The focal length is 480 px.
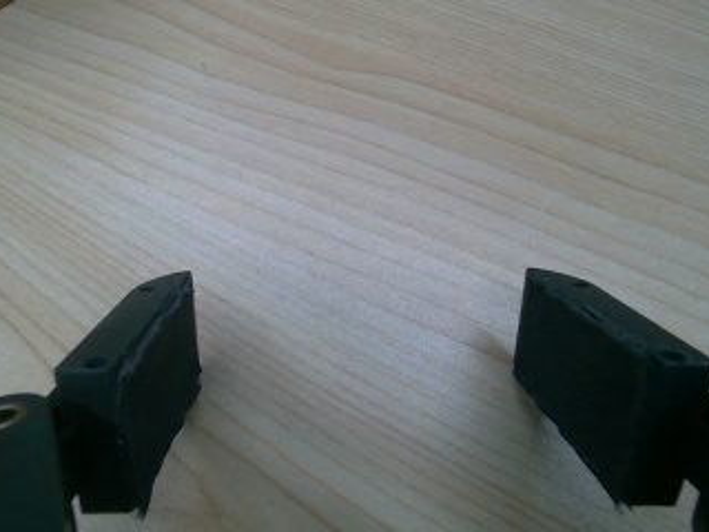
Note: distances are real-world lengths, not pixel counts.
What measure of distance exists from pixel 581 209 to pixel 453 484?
80mm

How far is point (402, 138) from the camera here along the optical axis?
0.141 meters

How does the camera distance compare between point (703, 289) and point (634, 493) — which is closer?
point (634, 493)

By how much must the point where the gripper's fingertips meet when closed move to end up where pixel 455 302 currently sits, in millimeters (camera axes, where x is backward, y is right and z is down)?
(-4, 23, 2)

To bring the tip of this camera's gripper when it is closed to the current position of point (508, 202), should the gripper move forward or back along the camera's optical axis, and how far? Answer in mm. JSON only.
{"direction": "forward", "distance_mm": 19}

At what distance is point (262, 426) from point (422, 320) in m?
0.043

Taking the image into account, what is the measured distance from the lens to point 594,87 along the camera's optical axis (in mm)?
157

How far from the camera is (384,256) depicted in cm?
12.1

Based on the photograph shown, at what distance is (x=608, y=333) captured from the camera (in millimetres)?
70

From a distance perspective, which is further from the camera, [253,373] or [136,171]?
[136,171]

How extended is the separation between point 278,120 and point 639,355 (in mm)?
112

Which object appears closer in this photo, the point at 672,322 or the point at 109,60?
the point at 672,322

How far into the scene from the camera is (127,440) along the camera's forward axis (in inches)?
2.36

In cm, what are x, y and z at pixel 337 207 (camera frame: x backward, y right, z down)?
(-12.7, -0.5, -1.5)

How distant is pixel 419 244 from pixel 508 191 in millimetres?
31

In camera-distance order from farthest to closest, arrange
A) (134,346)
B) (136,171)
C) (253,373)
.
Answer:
(136,171), (253,373), (134,346)

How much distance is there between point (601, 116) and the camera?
0.494 ft

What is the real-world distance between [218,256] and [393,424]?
0.057 metres

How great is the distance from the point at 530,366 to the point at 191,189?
0.305 feet

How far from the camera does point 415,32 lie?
16.6 cm

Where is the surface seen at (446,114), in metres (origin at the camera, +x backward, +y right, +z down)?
(-0.147, 0.027, -0.046)

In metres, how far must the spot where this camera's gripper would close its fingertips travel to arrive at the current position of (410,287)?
0.014

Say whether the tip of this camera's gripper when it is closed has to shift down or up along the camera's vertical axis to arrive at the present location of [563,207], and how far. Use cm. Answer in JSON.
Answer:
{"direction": "up", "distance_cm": 2.2}

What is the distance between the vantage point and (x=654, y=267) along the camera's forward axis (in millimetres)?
125

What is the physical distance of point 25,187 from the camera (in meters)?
0.124

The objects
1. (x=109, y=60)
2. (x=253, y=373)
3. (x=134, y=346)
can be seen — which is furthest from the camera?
(x=109, y=60)

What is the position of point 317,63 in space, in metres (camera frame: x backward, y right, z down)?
(-0.155, -0.012, -0.066)
